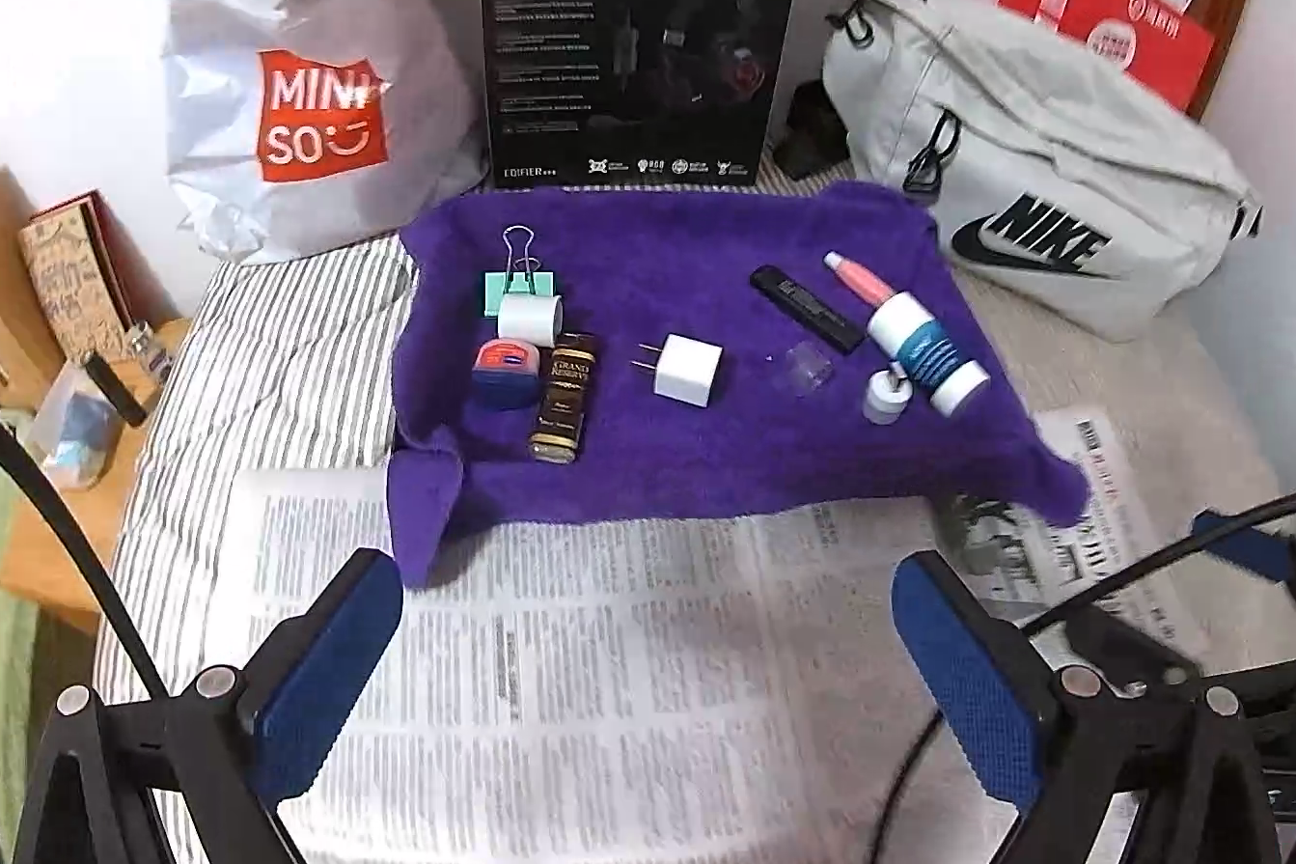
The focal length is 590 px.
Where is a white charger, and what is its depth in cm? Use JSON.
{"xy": [689, 368], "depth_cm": 29.6}
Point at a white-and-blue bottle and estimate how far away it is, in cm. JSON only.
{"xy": [922, 347], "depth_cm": 31.0}
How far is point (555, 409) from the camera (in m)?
0.29
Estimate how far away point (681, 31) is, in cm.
34.6
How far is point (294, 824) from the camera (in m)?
0.16
